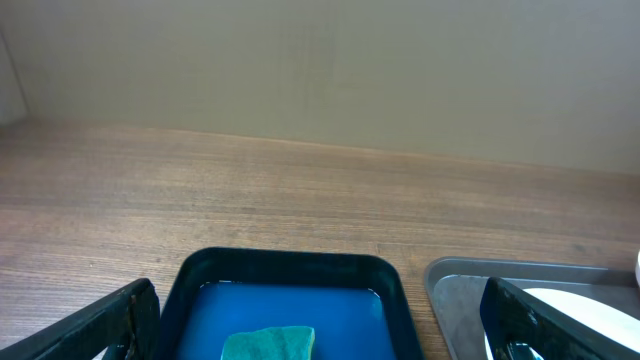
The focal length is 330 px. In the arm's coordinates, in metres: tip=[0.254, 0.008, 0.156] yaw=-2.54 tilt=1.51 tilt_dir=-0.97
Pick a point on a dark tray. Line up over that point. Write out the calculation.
Dark tray: pixel (460, 299)
Where the gripper would land: below the image
Offset right in the image ≈ 0.159 m
Offset up in the image ≈ 0.155 m
Image right, in the arm's axes = (cos(yaw), sin(yaw)) = (cos(-2.54), sin(-2.54)) = (-0.824, -0.566)
Image up, in the arm's axes = (-sin(yaw), cos(yaw)) = (0.566, -0.824)
Move = offset right × image right + offset up × image up = 0.159 × (-0.824, -0.566) + 0.155 × (0.566, -0.824) = (-0.043, -0.218) m
New position = tip + move = (0.254, 0.008) + (-0.043, -0.218) = (0.211, -0.210) m
Length of the move = √((-0.043)² + (-0.218)²) = 0.222 m
Already lined up (within 0.02 m)? 0.222 ≥ 0.02, so no
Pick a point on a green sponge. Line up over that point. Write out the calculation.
Green sponge: pixel (267, 343)
Where the gripper would land: below the image
Offset right in the image ≈ -0.021 m
Offset up in the image ≈ 0.077 m
Image right, in the arm's axes = (cos(yaw), sin(yaw)) = (cos(-2.54), sin(-2.54)) = (-0.824, -0.566)
Image up, in the arm's axes = (-sin(yaw), cos(yaw)) = (0.566, -0.824)
Move = offset right × image right + offset up × image up = -0.021 × (-0.824, -0.566) + 0.077 × (0.566, -0.824) = (0.061, -0.052) m
New position = tip + move = (0.254, 0.008) + (0.061, -0.052) = (0.315, -0.044) m
Length of the move = √(0.061² + (-0.052)²) = 0.080 m
Already lined up (within 0.02 m)? 0.080 ≥ 0.02, so no
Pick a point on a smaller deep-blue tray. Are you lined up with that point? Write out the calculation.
Smaller deep-blue tray: pixel (290, 262)
Where the gripper would land: below the image
Offset right in the image ≈ -0.012 m
Offset up in the image ≈ 0.159 m
Image right, in the arm's axes = (cos(yaw), sin(yaw)) = (cos(-2.54), sin(-2.54)) = (-0.824, -0.566)
Image up, in the arm's axes = (-sin(yaw), cos(yaw)) = (0.566, -0.824)
Move = offset right × image right + offset up × image up = -0.012 × (-0.824, -0.566) + 0.159 × (0.566, -0.824) = (0.100, -0.124) m
New position = tip + move = (0.254, 0.008) + (0.100, -0.124) = (0.354, -0.116) m
Length of the move = √(0.100² + (-0.124)²) = 0.159 m
Lined up (within 0.02 m)? 0.159 ≥ 0.02, so no
